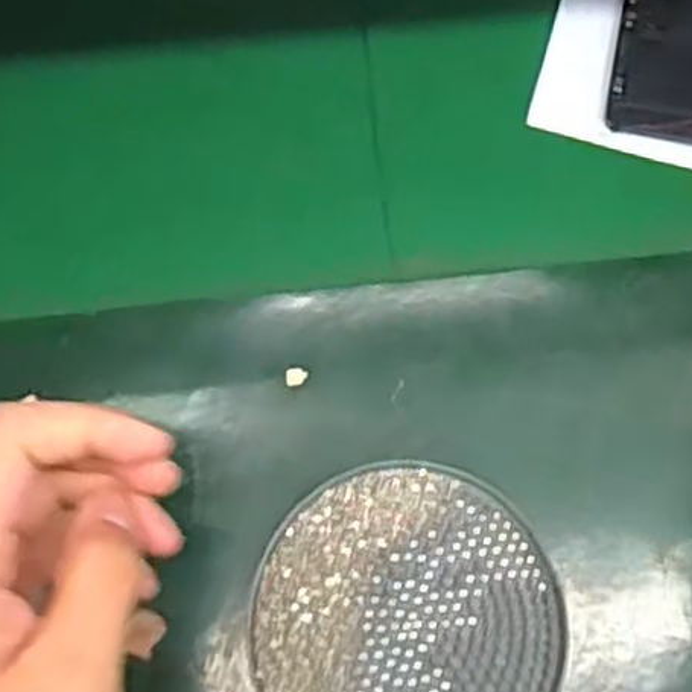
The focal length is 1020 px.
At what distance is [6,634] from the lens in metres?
0.285

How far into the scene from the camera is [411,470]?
16.06 inches

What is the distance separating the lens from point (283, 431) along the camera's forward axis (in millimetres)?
424

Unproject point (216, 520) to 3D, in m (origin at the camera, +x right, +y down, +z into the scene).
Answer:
(-0.050, 0.066, 0.414)

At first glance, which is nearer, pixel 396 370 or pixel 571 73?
pixel 396 370

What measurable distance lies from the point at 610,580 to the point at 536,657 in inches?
1.74

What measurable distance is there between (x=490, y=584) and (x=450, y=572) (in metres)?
0.015

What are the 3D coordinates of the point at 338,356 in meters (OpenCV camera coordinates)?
(-0.003, 0.003, 0.428)

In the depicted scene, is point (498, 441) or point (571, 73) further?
point (571, 73)

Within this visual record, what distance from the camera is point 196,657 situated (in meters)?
0.402

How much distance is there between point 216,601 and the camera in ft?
1.335

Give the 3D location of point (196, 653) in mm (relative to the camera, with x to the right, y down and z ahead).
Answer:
(-55, 112, 402)

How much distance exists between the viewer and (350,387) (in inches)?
16.78

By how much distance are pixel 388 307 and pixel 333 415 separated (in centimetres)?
5.0

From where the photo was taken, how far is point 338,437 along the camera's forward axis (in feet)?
1.388

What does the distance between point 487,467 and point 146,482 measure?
0.152 m

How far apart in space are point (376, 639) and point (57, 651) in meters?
0.140

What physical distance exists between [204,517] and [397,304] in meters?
0.115

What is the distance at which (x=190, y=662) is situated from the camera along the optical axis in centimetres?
40.1

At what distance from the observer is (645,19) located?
0.489 meters
